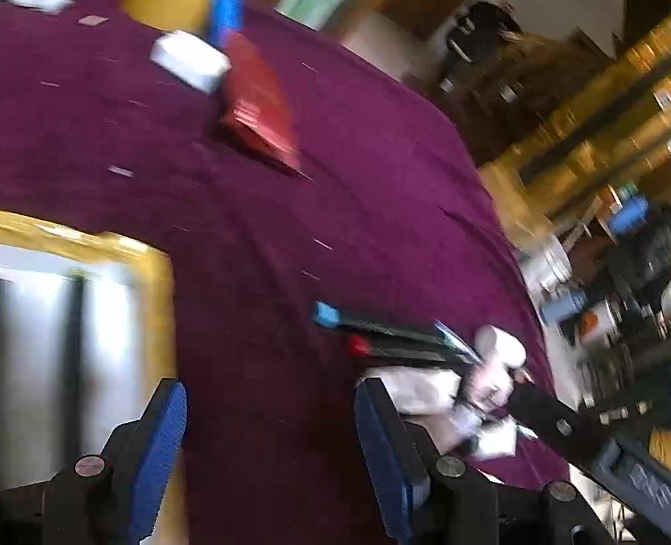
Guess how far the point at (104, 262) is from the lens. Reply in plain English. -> About 17.4 centimeters.
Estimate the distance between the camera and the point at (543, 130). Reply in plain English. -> Close to 208.9 centimeters.
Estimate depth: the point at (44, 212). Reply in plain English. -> About 19.0 centimeters from the camera.
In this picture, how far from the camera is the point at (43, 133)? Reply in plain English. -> About 20.8 centimeters from the camera.
